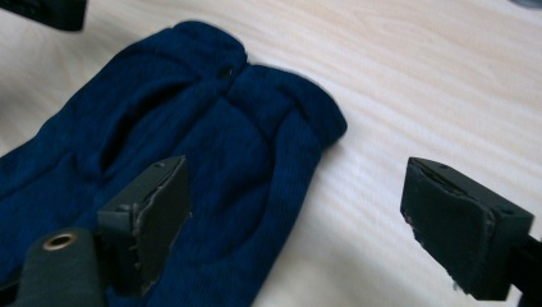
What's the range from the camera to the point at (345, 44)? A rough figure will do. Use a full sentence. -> The point at (345, 44) is at a depth of 0.21 m.
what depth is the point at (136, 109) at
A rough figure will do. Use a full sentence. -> The photo places the point at (136, 109) at a depth of 0.18 m.
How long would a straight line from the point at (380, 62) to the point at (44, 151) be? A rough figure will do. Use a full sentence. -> As the crow flies, the point at (380, 62) to the point at (44, 151) is 0.24 m.
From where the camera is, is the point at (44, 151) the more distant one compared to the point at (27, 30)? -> no
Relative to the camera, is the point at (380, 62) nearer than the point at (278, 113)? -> no
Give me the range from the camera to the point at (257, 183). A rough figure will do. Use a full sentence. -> The point at (257, 183) lies at roughly 0.15 m from the camera.
